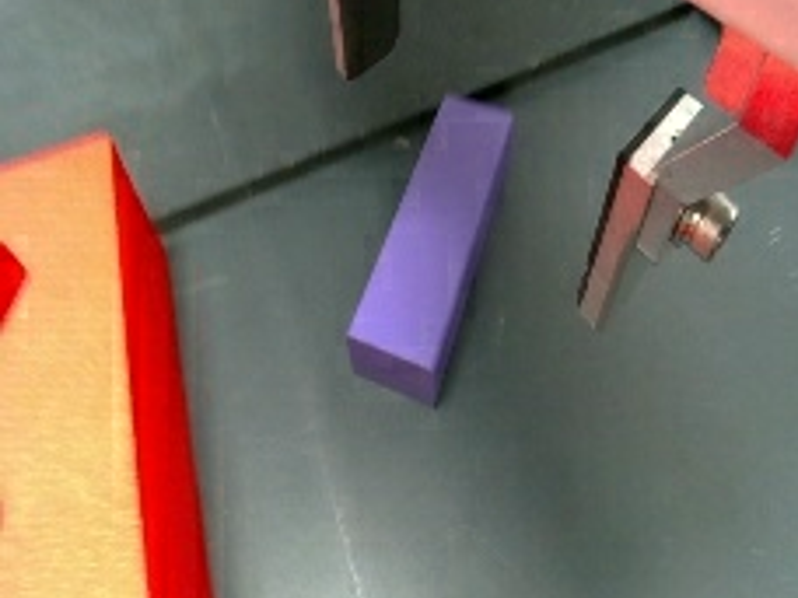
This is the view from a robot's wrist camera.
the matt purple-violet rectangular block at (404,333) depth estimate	18.5 cm
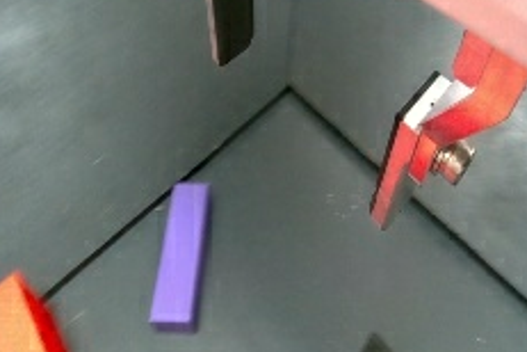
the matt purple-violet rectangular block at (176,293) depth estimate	28.2 cm
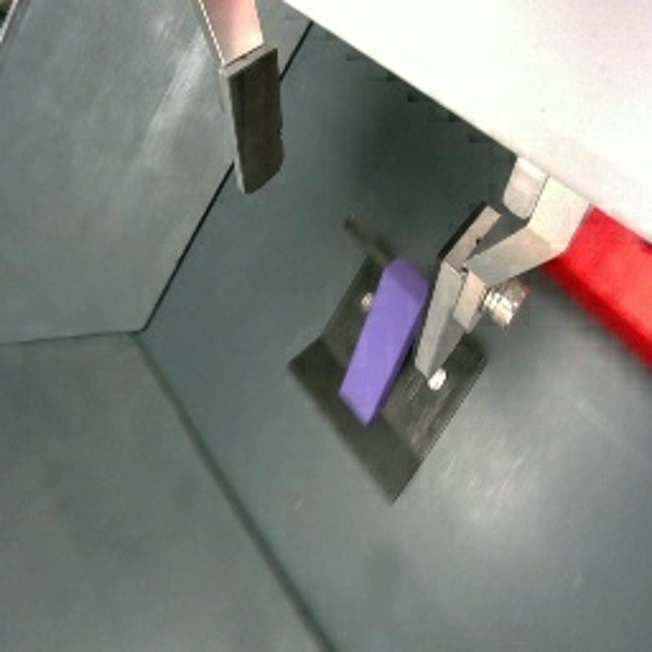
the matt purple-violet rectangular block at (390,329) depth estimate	27.7 cm
